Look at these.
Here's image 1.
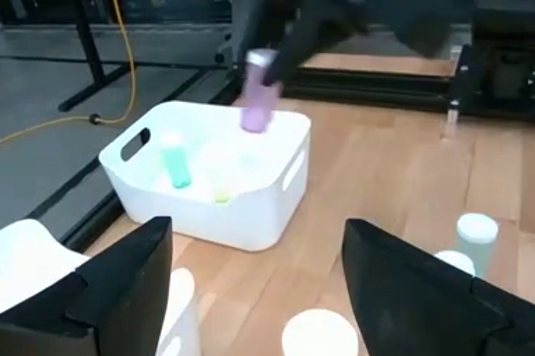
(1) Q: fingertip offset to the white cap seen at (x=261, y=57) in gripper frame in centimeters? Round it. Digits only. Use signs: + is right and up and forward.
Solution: [2, 1, 25]
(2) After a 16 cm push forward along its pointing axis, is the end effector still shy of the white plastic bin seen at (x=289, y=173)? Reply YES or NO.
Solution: YES
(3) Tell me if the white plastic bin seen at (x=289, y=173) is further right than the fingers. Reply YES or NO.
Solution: YES
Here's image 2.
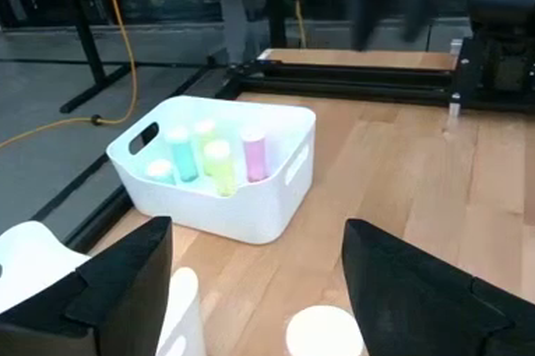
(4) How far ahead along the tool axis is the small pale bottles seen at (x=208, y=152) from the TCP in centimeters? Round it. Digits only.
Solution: 36
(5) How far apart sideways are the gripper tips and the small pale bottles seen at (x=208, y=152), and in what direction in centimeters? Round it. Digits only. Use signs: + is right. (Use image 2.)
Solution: -2
